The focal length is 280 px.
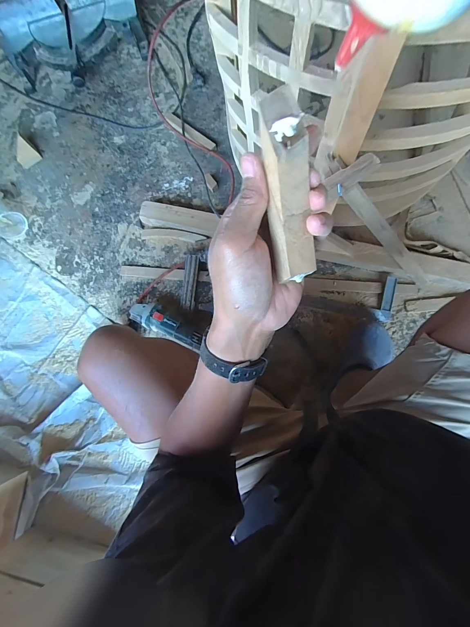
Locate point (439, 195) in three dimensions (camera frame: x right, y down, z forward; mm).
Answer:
(563, -324, 778)

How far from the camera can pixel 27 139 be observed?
0.913 metres

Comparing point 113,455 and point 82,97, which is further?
point 82,97

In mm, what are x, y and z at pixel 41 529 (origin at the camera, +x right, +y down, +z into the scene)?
(-502, 560, 731)

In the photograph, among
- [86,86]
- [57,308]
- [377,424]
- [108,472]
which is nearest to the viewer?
[377,424]

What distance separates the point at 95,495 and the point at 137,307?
1.687 ft

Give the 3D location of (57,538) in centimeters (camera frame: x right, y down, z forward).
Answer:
(-46.0, 58.3, 73.3)

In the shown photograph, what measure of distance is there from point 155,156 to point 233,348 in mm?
876

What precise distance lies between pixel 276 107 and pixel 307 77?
315 mm

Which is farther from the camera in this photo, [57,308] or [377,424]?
[57,308]

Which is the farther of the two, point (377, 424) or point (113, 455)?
point (113, 455)

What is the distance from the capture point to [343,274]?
0.787m

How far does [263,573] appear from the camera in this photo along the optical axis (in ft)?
0.652

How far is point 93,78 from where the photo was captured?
3.084ft

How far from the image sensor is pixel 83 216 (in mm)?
878

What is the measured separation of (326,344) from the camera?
757mm

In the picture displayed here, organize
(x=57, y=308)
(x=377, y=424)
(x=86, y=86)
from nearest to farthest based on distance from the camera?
1. (x=377, y=424)
2. (x=57, y=308)
3. (x=86, y=86)

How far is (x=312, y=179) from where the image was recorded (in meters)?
0.185

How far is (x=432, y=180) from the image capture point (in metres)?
0.638

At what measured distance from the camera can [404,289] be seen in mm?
765

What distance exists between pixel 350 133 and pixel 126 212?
68.7 cm

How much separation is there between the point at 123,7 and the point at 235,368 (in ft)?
3.957

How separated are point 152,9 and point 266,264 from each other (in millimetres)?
1289
